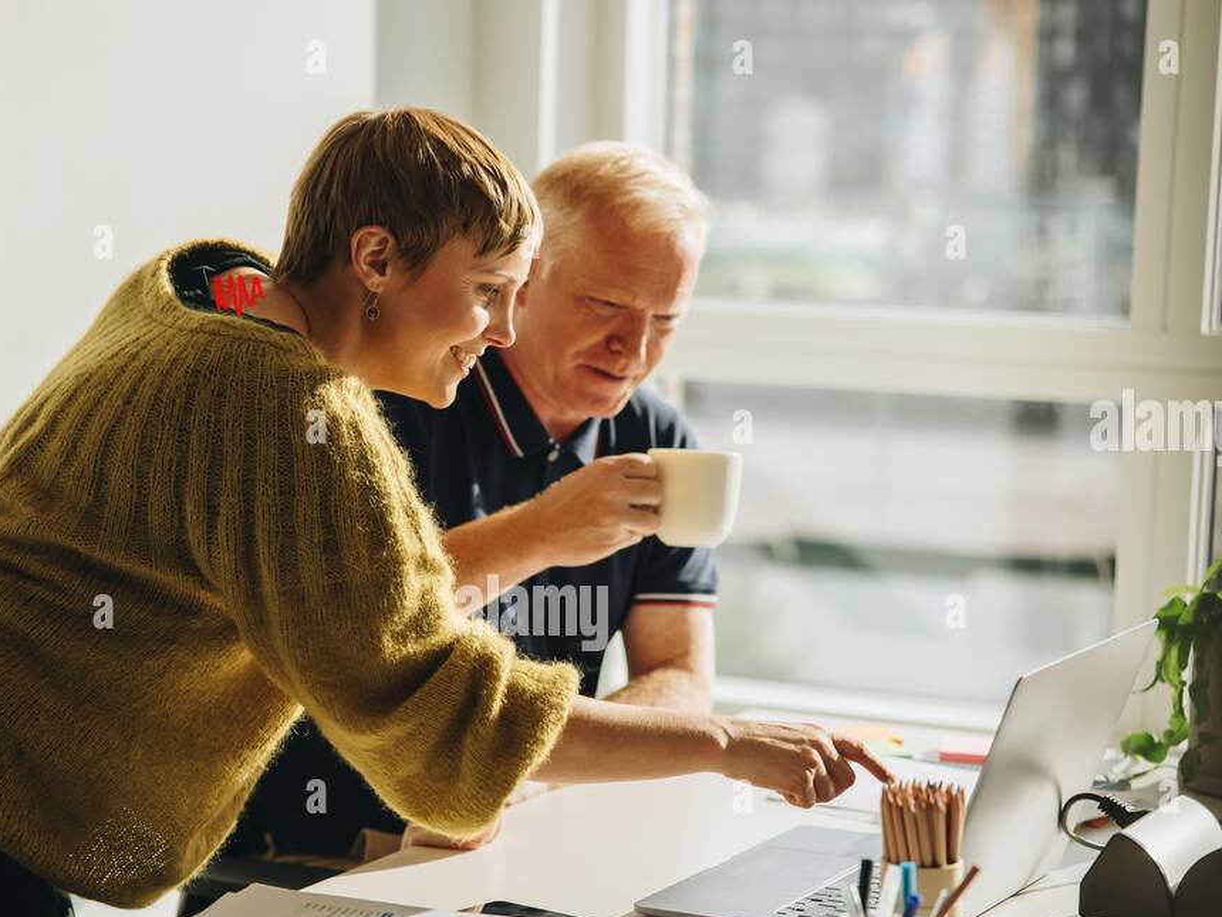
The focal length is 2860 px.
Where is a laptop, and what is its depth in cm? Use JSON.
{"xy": [991, 830], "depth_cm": 203.2}
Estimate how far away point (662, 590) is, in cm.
274.2
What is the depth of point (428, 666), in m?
1.888
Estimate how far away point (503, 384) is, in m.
2.632
